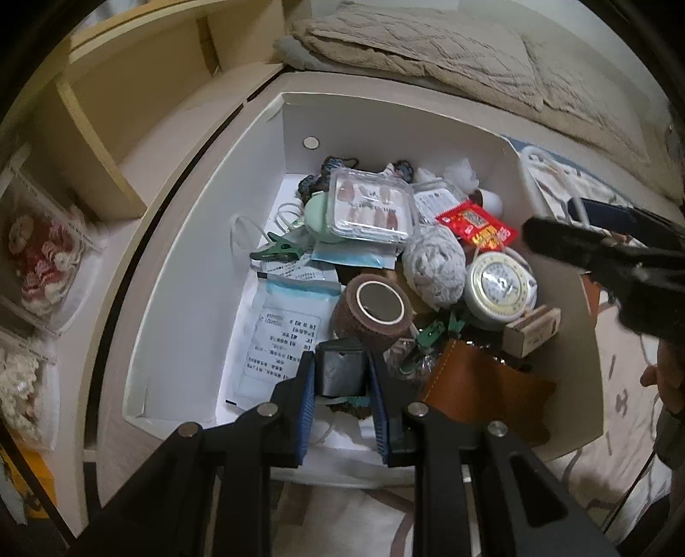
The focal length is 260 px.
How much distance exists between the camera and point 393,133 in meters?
0.25

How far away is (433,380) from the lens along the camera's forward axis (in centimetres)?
13.7

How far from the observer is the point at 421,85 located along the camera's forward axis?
0.52 metres

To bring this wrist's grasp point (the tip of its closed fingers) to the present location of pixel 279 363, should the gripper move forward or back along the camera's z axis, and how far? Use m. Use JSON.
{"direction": "forward", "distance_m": 0.031}

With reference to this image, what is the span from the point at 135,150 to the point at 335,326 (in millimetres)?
588

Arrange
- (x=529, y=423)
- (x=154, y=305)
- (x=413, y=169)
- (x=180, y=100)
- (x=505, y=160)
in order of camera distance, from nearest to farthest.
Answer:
1. (x=154, y=305)
2. (x=529, y=423)
3. (x=505, y=160)
4. (x=413, y=169)
5. (x=180, y=100)

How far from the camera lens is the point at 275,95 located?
1.500ft

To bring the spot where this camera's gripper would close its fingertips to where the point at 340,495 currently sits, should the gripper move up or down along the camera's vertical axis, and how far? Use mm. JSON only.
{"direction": "down", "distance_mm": 115}

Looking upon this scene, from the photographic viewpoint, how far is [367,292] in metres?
0.15

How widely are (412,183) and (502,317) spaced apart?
0.19 metres

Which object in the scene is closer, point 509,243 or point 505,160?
point 509,243

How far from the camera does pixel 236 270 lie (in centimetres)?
19.9

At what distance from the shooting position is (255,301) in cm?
18.5

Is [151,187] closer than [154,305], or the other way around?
[154,305]

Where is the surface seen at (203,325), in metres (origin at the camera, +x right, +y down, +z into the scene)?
(-0.087, 0.020, 0.151)

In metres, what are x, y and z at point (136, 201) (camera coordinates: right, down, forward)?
(-0.262, -0.118, 0.248)

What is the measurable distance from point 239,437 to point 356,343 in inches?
2.68

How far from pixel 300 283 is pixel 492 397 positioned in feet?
0.47

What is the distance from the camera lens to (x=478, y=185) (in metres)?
0.27

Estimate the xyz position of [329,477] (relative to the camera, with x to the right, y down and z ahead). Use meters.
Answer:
(-0.004, 0.070, 0.082)

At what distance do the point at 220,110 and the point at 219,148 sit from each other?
132mm

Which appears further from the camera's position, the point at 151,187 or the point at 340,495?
the point at 151,187

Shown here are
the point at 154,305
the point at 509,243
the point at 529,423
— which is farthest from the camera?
the point at 509,243

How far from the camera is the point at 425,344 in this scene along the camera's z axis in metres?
0.15

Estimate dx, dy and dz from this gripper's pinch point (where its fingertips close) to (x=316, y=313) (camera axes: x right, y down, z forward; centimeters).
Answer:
(-1.5, -2.2, 3.8)

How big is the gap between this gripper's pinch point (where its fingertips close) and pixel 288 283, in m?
0.07
